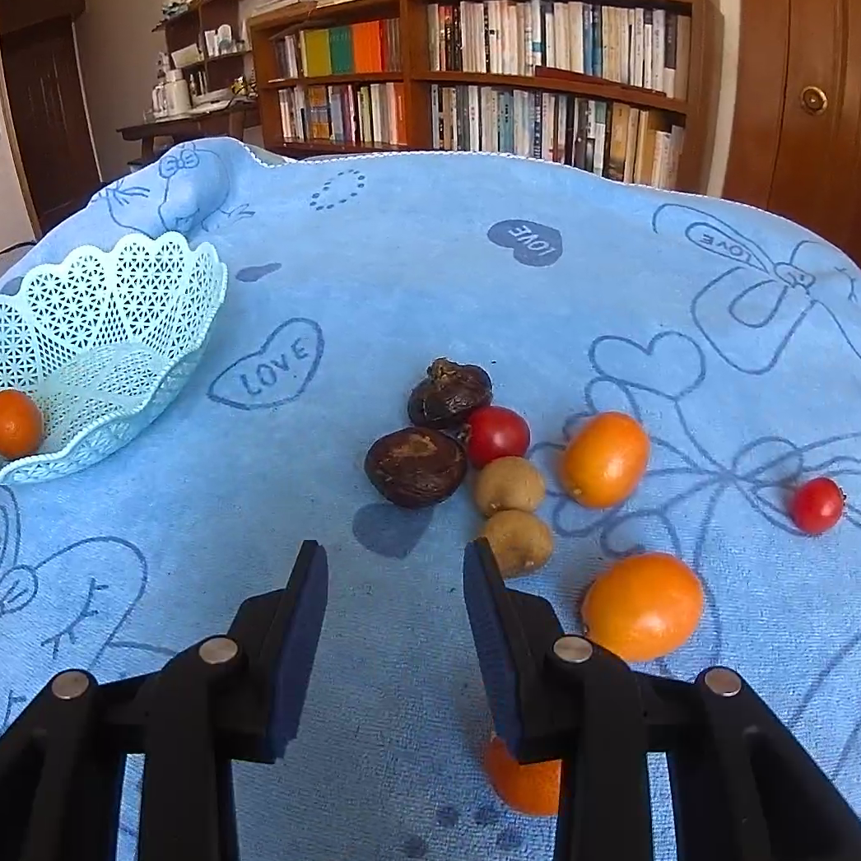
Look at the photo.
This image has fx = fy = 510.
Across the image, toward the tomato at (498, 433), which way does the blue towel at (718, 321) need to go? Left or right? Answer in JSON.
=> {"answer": "left"}
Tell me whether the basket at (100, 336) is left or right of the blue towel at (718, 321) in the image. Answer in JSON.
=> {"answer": "left"}
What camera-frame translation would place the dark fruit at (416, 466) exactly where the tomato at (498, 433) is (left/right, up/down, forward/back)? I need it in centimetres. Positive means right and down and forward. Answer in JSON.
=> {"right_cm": 3.6, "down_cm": -1.3, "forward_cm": 1.0}
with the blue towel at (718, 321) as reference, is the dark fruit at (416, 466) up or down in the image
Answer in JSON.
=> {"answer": "down"}
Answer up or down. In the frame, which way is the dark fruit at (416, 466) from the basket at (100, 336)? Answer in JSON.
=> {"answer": "down"}
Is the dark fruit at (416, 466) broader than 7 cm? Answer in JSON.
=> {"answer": false}
